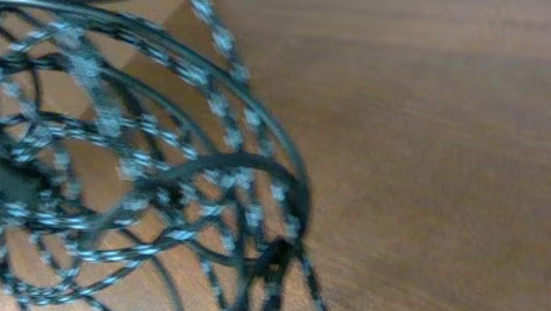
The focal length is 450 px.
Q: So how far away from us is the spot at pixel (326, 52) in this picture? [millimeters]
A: 561 mm
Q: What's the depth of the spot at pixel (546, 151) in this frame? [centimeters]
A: 34.8 cm
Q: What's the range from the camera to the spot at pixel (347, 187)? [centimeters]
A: 41.7 cm
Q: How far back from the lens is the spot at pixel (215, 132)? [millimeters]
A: 570 mm
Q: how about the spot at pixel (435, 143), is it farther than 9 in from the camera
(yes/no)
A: yes
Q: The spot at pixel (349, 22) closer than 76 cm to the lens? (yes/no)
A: yes
